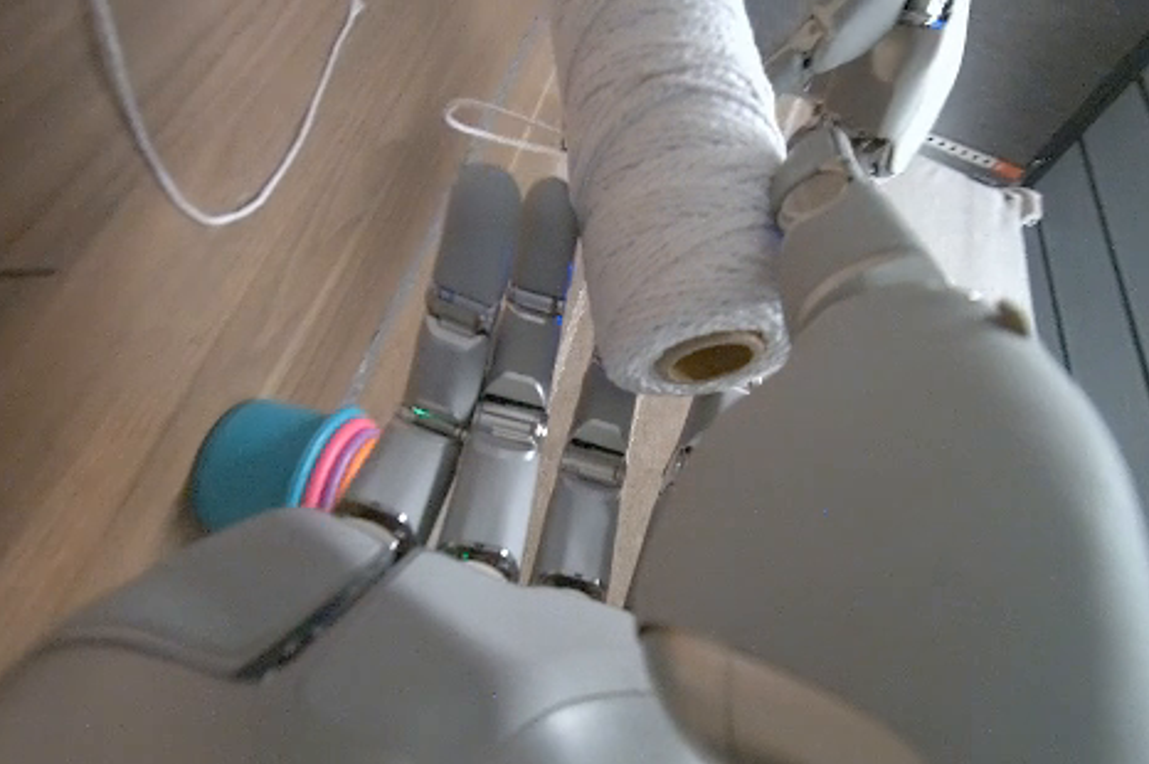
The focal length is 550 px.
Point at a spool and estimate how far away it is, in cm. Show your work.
Pixel: (674, 195)
Edges: (572, 201), (770, 179)
Span in the image = √((770 − 572)² + (201 − 179)²) = 199 px
True span ≈ 4.3 cm
Distance from the camera = focal length × true span ÷ span in the image = 550 × 4.3 ÷ 199 = 11.9 cm
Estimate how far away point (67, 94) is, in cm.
13.3
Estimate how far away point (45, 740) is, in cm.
4.6
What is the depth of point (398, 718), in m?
0.054
